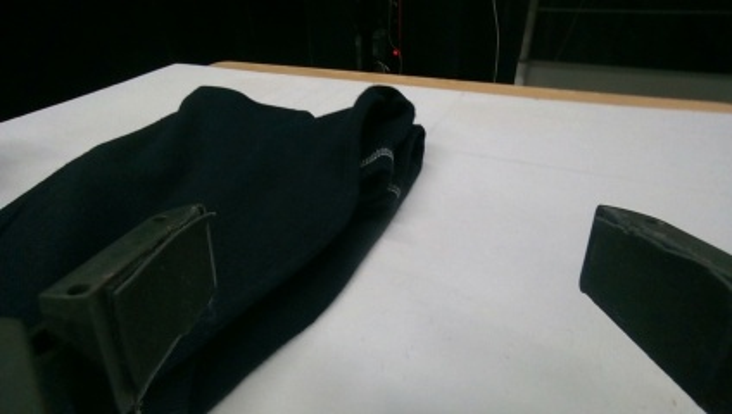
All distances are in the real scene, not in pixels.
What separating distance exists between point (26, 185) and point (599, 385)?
42.4 centimetres

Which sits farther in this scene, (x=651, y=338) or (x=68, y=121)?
(x=68, y=121)

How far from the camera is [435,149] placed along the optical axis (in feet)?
1.078

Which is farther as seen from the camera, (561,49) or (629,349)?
(561,49)

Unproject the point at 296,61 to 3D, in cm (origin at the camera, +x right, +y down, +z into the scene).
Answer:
(-30.6, -64.3, 165.5)

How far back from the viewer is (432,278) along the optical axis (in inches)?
8.02

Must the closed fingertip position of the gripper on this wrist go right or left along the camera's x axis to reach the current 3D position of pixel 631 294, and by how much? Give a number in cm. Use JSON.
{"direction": "right", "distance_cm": 4.9}

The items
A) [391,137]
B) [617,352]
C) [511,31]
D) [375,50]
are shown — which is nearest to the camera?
[617,352]

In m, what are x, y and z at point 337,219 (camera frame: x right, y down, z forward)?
(-0.017, 0.008, 0.226)

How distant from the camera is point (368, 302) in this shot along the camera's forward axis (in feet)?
0.630

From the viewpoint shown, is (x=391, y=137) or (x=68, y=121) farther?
(x=68, y=121)

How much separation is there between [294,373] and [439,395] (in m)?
0.062

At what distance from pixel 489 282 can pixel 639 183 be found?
0.517 feet

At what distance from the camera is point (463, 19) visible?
154.1 centimetres

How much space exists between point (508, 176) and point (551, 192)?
0.108ft

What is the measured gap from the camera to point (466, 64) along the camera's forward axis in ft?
5.371

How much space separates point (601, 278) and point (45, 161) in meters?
0.446

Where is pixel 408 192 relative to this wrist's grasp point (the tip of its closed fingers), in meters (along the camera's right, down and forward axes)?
(0.022, -0.017, 0.159)

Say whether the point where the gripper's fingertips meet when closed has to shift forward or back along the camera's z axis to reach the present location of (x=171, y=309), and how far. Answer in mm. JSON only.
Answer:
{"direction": "back", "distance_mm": 41}

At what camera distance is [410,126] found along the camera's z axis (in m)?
0.284

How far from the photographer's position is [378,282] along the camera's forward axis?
0.203m

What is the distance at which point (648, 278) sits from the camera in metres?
0.077

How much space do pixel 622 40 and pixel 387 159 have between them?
5.398 ft

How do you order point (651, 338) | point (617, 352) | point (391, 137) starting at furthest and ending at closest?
point (391, 137) > point (617, 352) > point (651, 338)

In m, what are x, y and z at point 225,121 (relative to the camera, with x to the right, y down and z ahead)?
(-0.126, -0.076, 0.336)

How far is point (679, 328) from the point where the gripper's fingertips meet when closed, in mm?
68

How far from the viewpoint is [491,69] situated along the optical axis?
5.390 ft
